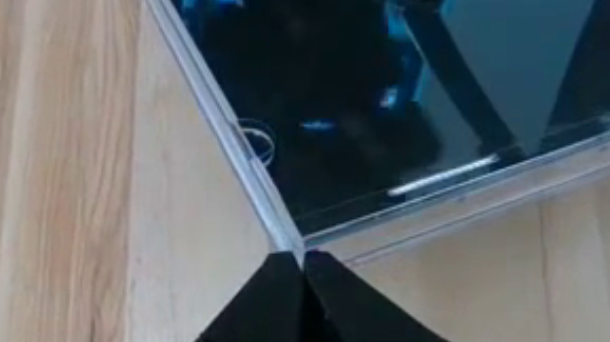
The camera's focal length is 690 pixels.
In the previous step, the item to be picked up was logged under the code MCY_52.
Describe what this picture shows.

A black gripper points at the corner of a flat, dark, shiny case with clear edges, lying on light wood.

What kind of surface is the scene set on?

It is a light wooden surface with visible grain.

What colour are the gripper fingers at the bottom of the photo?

The gripper fingers are black.

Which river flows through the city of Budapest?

The Danube flows through Budapest.

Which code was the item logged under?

MCY_52

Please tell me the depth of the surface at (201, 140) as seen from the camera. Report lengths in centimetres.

~22.1 centimetres

